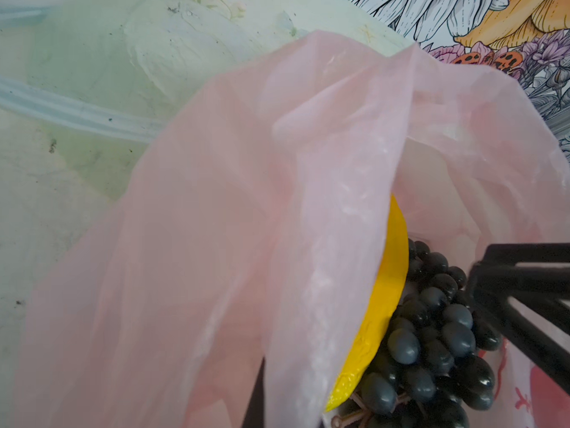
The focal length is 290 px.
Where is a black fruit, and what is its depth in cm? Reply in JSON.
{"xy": [379, 396], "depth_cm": 15.4}
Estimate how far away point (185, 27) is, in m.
0.238
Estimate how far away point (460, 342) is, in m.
0.170
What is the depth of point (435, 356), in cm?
16.6
